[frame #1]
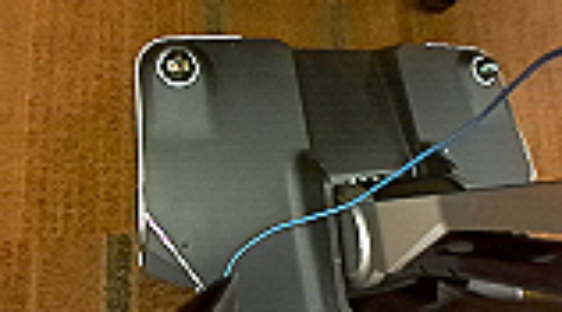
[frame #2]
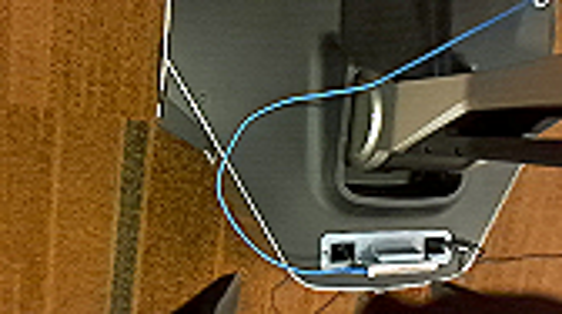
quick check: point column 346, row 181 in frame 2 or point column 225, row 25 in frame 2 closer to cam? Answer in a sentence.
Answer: Between point column 346, row 181 in frame 2 and point column 225, row 25 in frame 2, the lens is nearest to point column 225, row 25 in frame 2.
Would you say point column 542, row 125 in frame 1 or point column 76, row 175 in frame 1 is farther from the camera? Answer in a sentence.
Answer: Comparing point column 542, row 125 in frame 1 with point column 76, row 175 in frame 1, the object at greater depth is point column 542, row 125 in frame 1.
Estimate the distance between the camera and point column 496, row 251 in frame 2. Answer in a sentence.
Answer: Point column 496, row 251 in frame 2 is at a depth of 96 centimeters.
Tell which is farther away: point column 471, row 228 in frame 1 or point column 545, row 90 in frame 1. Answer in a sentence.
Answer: Between point column 471, row 228 in frame 1 and point column 545, row 90 in frame 1, the more distant from the lens is point column 545, row 90 in frame 1.
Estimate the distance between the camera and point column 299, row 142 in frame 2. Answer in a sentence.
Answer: The estimated depth of point column 299, row 142 in frame 2 from the camera is 39 centimeters.
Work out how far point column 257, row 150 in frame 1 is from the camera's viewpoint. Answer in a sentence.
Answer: The depth of point column 257, row 150 in frame 1 is 43 centimeters.
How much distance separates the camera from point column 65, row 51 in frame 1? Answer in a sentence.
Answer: The image puts point column 65, row 51 in frame 1 at a depth of 66 centimeters.
